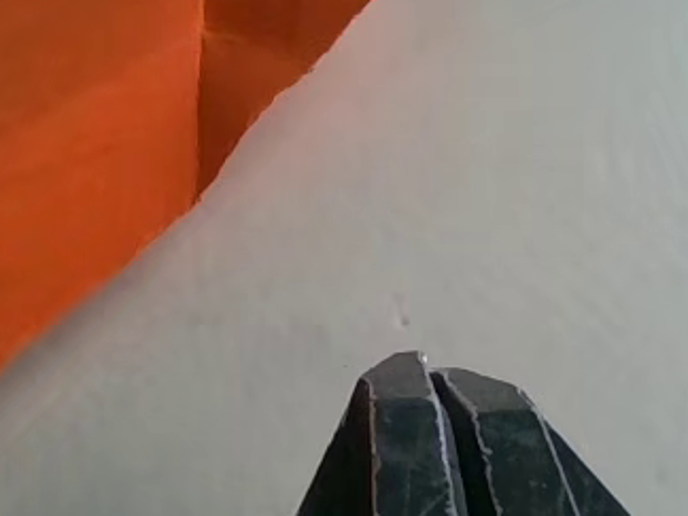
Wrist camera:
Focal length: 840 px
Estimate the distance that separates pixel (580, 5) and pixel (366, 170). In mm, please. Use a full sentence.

Measured point to point, pixel (580, 5) and pixel (366, 170) are 55 millimetres apart.

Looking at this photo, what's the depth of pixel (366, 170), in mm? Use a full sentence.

Pixel (366, 170) has a depth from the camera of 143 millimetres.

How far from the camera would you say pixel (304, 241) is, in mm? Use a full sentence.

Pixel (304, 241) lies at roughly 139 millimetres from the camera.

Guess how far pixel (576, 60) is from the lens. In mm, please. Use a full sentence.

From where the picture was taken, pixel (576, 60) is about 153 millimetres away.

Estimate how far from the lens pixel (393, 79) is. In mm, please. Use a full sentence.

Relative to the camera, pixel (393, 79) sits at a depth of 149 millimetres.

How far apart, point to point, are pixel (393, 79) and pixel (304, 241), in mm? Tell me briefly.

Straight-line distance, pixel (393, 79) to pixel (304, 241): 34 millimetres.

